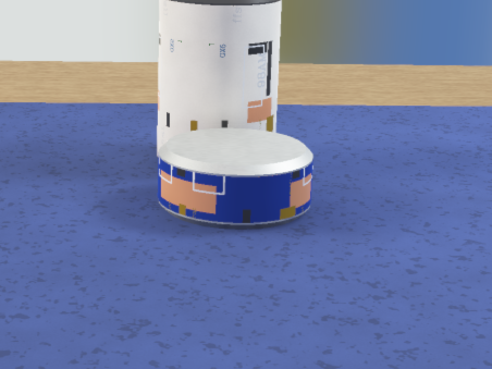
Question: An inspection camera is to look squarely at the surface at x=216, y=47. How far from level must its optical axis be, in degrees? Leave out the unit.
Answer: 0

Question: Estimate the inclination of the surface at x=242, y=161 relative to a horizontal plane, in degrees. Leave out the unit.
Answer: 2

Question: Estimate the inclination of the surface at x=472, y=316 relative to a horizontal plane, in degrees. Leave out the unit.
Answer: 0

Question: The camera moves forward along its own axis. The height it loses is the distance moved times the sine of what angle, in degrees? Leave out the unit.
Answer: 17

